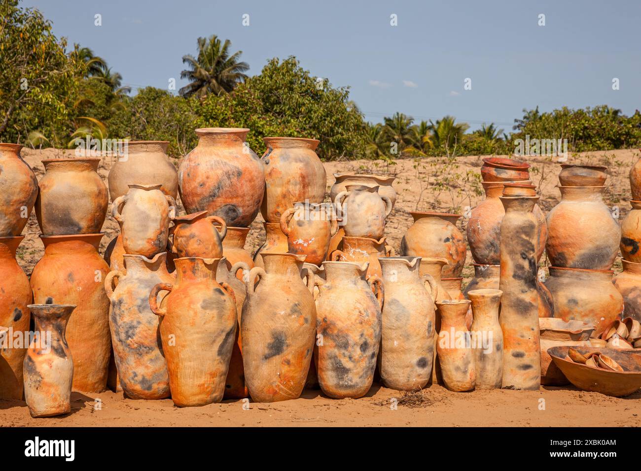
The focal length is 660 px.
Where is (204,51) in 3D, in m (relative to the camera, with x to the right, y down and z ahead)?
(-5.81, -9.23, 33.34)

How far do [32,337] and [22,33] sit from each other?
8.40 m

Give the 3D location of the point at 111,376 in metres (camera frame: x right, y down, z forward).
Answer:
(-1.68, 1.14, 5.33)

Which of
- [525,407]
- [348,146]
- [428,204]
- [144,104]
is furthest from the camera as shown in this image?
[144,104]

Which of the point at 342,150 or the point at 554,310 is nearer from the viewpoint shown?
the point at 554,310

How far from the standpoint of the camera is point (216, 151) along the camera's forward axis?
18.5ft

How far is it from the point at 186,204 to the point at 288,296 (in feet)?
5.07

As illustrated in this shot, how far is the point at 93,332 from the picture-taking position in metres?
5.09

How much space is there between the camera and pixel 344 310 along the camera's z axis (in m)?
4.80

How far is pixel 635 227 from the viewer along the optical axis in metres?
6.59

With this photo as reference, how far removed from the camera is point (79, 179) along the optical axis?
519 centimetres

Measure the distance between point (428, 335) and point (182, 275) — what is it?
1903 mm

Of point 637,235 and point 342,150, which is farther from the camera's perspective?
point 342,150

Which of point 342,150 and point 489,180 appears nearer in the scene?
point 489,180

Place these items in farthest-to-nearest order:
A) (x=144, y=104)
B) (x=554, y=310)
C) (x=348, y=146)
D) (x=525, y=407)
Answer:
1. (x=144, y=104)
2. (x=348, y=146)
3. (x=554, y=310)
4. (x=525, y=407)

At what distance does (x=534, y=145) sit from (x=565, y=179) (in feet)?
34.2

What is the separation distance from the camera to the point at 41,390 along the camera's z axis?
425 centimetres

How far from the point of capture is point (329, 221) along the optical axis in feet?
17.9

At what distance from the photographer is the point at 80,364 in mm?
5043

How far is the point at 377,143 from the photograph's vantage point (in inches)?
1103

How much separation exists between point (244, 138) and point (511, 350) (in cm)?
288

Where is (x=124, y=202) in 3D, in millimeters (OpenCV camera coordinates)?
(-1467, -245, 4965)

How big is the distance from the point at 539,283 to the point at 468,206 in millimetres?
5648
